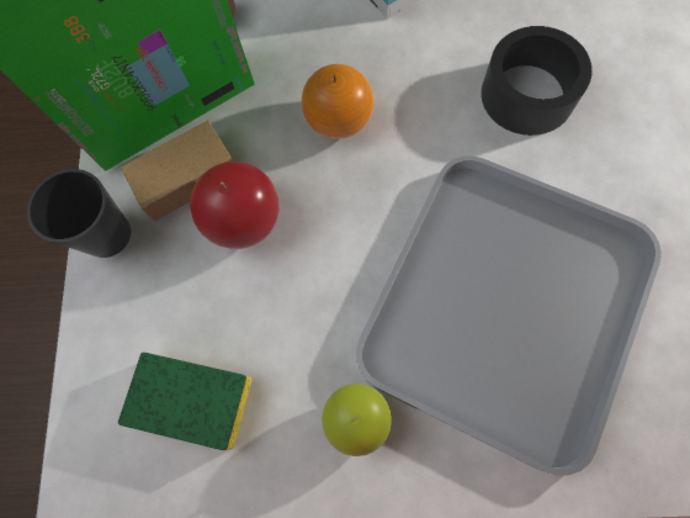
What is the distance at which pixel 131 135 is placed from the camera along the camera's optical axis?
550mm

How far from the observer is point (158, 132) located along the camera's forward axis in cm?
57.0

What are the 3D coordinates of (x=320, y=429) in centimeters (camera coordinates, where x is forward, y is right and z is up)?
(48.2, -2.2, -15.5)

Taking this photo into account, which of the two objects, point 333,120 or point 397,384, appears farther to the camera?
point 333,120

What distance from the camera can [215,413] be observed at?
46.2 centimetres

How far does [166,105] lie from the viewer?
21.44 inches

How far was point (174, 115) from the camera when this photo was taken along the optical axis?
0.56m

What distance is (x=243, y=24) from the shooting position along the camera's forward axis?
625 mm

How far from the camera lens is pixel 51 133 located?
1383mm

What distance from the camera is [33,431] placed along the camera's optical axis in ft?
3.79

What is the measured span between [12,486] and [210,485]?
0.92 metres

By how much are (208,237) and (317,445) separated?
0.21m

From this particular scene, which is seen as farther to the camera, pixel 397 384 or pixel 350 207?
pixel 350 207

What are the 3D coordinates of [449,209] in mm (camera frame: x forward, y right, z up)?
(538, 106, 51)

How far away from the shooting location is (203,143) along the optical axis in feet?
1.77

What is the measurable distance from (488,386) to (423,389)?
2.33 inches

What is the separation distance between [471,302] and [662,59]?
35.4 centimetres

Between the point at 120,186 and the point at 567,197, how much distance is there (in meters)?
0.46

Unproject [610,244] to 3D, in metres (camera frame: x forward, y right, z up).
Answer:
(0.519, 0.259, 0.014)

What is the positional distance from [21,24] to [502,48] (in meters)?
0.43
